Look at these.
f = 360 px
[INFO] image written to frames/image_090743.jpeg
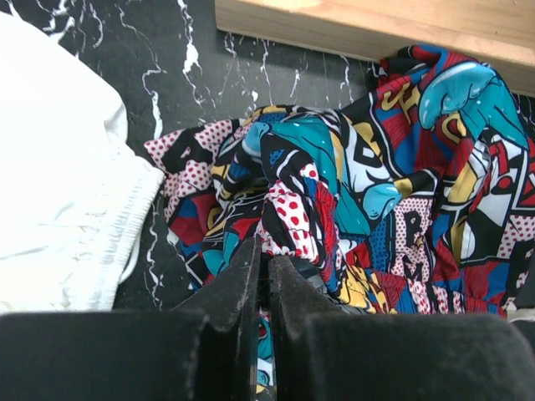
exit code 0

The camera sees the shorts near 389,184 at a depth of 11in.
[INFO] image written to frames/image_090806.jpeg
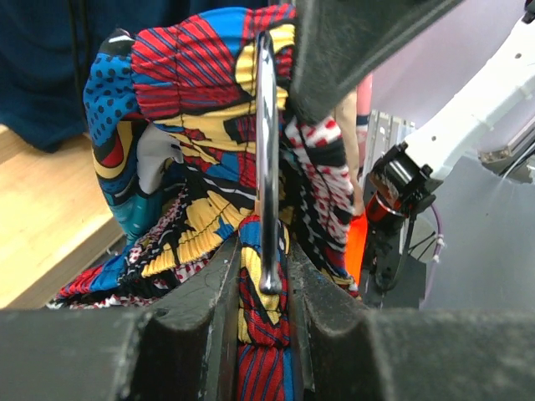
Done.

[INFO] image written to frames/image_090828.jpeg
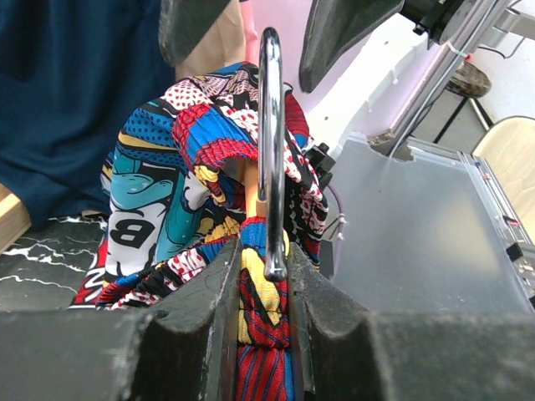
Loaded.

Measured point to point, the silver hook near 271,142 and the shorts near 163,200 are 3in apart.
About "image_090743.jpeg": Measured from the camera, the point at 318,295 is 3in away.
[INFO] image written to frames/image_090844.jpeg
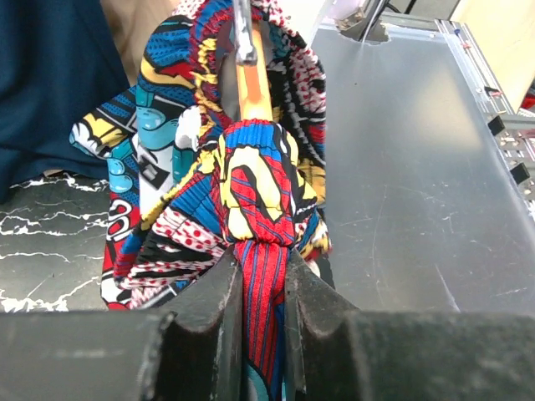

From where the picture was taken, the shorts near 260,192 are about 4in away.
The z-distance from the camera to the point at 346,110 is 25in.
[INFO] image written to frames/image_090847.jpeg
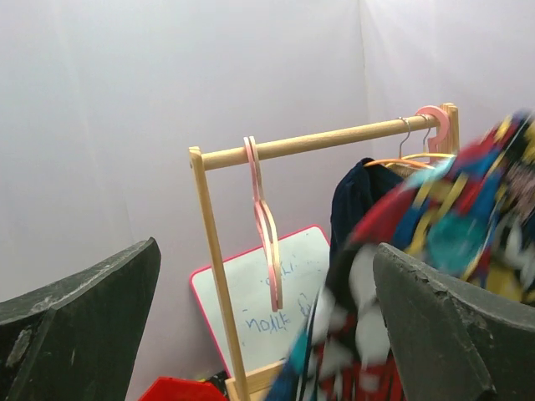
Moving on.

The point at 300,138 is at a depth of 25in.
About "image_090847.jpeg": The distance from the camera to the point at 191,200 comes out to 36in.
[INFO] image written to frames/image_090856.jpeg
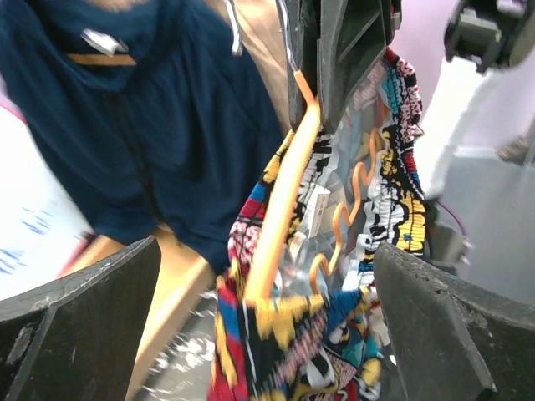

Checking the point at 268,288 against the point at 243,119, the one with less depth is the point at 268,288.
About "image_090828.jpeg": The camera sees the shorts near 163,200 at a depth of 7in.
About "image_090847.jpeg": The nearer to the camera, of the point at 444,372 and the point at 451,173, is the point at 444,372.
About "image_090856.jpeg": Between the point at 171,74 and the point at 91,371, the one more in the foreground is the point at 91,371.
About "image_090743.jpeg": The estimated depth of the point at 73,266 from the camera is 12in.
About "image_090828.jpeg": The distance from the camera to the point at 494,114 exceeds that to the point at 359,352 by 109in.
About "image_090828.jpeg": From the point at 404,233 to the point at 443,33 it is 13in.
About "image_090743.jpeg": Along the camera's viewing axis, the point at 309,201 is 6in out.
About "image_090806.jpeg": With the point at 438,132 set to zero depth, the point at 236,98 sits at -14in.
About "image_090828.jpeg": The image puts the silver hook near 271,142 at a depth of 5in.
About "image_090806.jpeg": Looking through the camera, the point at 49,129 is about 21in away.
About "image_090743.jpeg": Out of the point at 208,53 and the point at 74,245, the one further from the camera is the point at 208,53.
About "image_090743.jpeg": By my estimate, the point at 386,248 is 11in from the camera.
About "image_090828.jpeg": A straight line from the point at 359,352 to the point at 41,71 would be 19in long.
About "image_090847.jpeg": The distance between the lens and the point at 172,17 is 33in.
